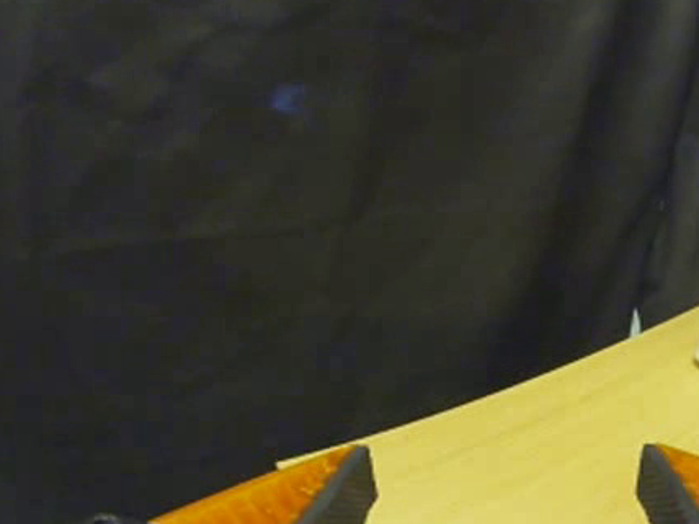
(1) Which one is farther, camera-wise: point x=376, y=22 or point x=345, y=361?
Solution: point x=345, y=361
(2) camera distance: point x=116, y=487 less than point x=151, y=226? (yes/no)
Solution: no
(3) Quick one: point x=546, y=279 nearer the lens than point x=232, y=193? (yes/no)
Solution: no
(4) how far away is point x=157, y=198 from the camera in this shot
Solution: 54.4 centimeters
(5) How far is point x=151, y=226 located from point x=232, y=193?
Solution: 10.1 centimeters
